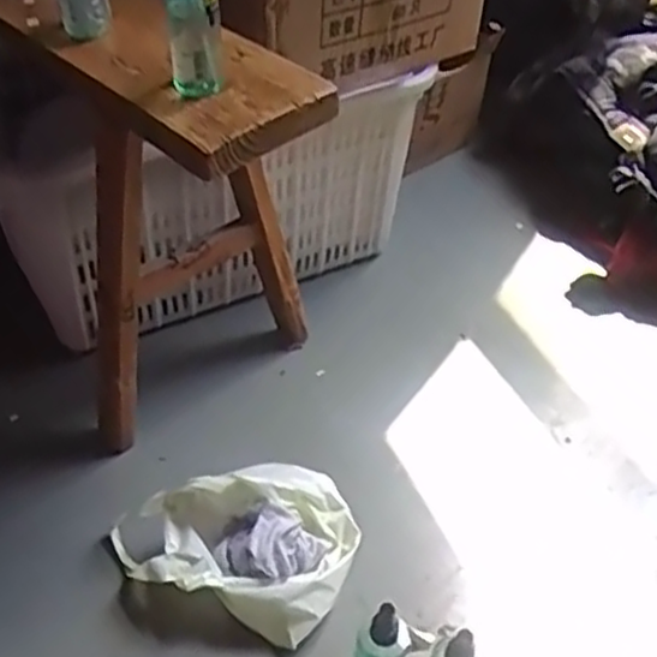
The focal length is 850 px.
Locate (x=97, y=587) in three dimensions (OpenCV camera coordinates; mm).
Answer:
(-282, 317, 1038)

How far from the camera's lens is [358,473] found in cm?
114.2

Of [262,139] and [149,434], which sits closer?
[262,139]

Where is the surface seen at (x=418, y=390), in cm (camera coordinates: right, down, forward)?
(12.9, 8.9, 122.8)

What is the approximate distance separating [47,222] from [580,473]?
77.8 centimetres

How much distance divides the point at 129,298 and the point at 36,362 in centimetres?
33.3

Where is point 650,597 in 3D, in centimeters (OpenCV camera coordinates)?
(37.4, 31.2, 102.0)

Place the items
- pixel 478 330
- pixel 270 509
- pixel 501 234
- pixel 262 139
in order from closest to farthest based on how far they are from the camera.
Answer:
1. pixel 262 139
2. pixel 270 509
3. pixel 478 330
4. pixel 501 234

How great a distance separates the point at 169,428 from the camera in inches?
46.32

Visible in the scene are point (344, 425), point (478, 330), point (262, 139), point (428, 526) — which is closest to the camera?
point (262, 139)

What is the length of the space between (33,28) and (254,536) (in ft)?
2.097

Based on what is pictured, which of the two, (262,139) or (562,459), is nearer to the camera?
(262,139)

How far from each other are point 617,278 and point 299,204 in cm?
56.7

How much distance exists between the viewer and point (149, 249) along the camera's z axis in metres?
1.154

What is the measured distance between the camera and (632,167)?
1.307 meters

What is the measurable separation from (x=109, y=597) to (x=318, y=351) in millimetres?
454

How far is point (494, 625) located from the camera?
3.264 feet

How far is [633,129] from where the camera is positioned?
1.414m

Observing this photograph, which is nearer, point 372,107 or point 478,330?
point 372,107

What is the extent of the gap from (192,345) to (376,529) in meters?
0.415

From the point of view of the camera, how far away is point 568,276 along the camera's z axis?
4.726 ft

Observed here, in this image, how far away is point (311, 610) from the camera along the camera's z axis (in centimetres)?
93.5

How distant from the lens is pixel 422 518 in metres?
1.095
